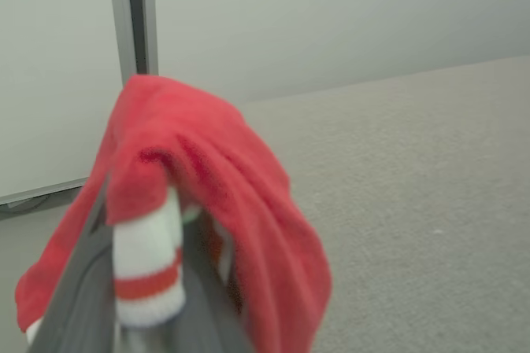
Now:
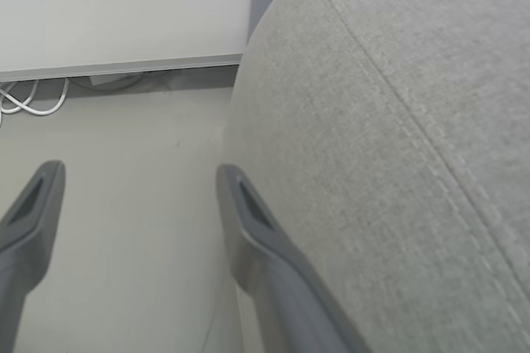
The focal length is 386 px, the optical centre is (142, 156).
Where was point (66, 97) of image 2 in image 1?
out of view
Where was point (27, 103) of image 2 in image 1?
out of view
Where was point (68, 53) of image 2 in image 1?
out of view
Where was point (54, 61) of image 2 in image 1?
out of view
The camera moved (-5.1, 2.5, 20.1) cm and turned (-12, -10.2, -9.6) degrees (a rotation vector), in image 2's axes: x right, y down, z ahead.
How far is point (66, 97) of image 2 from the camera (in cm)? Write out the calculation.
In image 1: out of view, so can't triangulate
Depth ≈ 72.4 cm
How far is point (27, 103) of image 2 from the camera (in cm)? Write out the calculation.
In image 1: out of view, so can't triangulate
Depth ≈ 70.9 cm
